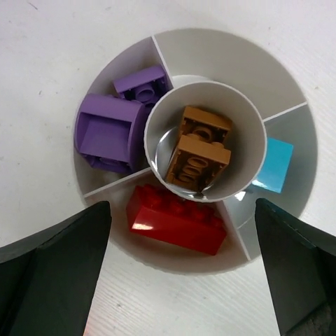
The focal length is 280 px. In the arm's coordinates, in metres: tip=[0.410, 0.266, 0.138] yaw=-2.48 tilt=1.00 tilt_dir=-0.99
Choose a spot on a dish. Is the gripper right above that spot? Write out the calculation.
Dish: at (212, 53)
Going straight down, the gripper lands at: (179, 205)
Gap right in the picture: about 0.021 m
Gap up in the picture: about 0.099 m
Picture right, in the arm's axes = (cos(yaw), sin(yaw)) = (cos(-2.48), sin(-2.48)) = (-0.789, -0.614)
Picture up, in the arm's axes = (-sin(yaw), cos(yaw)) = (0.614, -0.789)
Move = gap right * picture right + gap up * picture up = 0.021 * (-0.789, -0.614) + 0.099 * (0.614, -0.789) = (0.044, -0.091) m
Goal = tip + move = (0.410, 0.266) + (0.044, -0.091) = (0.454, 0.175) m
Distance to move = sqrt(0.044^2 + (-0.091)^2) = 0.101 m
Lined up (within 0.02 m)? 0.101 >= 0.02, so no
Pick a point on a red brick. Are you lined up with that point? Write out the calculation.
Red brick: at (177, 219)
Going straight down, the gripper lands at: (179, 205)
Gap right in the picture: about -0.001 m
Gap up in the picture: about -0.008 m
Picture right, in the arm's axes = (cos(yaw), sin(yaw)) = (cos(-2.48), sin(-2.48)) = (-0.789, -0.614)
Picture up, in the arm's axes = (-sin(yaw), cos(yaw)) = (0.614, -0.789)
Move = gap right * picture right + gap up * picture up = -0.001 * (-0.789, -0.614) + (-0.008) * (0.614, -0.789) = (-0.004, 0.007) m
Goal = tip + move = (0.410, 0.266) + (-0.004, 0.007) = (0.406, 0.273) m
Distance to move = sqrt((-0.004)^2 + 0.007^2) = 0.008 m
Lined up (within 0.02 m)? 0.008 < 0.02, so yes
